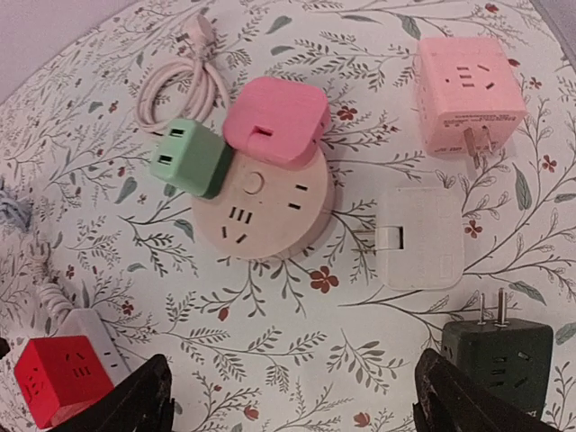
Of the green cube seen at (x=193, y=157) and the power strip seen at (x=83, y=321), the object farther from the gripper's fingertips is the power strip.
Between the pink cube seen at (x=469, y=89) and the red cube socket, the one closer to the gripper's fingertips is the pink cube.
